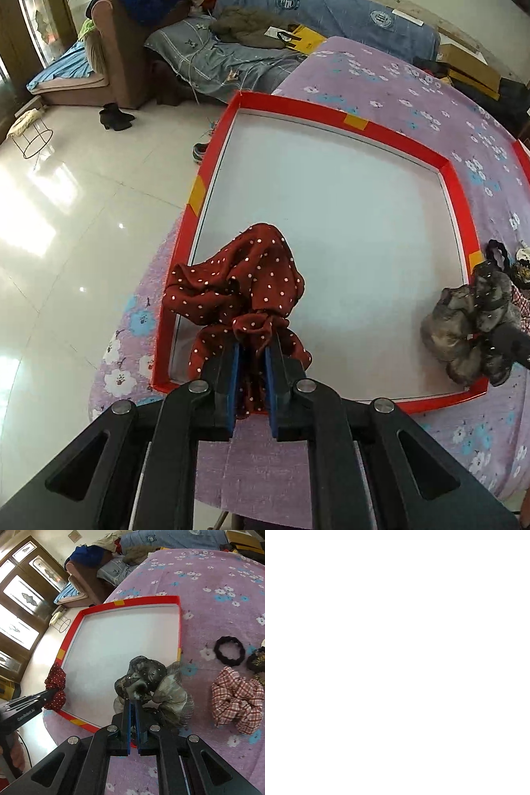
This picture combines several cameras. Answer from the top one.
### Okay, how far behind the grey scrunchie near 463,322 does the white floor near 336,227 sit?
The white floor near 336,227 is farther by 5.9 centimetres.

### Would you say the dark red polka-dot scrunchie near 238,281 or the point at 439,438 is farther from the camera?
I'd go with the point at 439,438.

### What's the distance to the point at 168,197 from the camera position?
About 110.1 centimetres.

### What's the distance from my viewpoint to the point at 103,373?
The camera is 14.2 centimetres from the point at 103,373.

